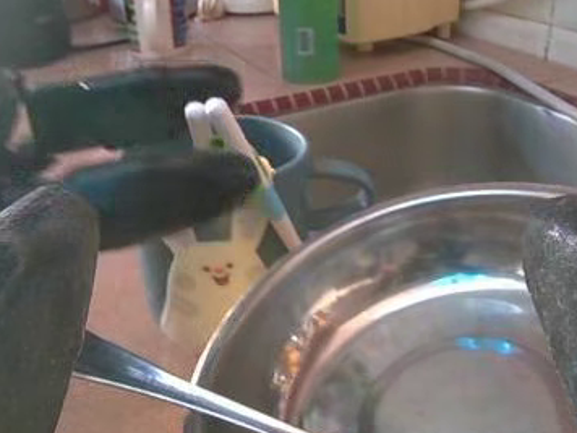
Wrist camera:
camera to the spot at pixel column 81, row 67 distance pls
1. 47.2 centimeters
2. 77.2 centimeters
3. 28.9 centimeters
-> 2
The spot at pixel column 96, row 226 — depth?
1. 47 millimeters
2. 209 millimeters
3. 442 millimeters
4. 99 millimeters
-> 4
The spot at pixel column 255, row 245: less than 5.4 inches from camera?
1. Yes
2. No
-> 2
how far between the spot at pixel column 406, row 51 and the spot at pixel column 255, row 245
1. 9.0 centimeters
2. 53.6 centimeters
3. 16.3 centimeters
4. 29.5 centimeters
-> 2
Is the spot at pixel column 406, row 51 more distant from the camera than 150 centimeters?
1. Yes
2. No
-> 2
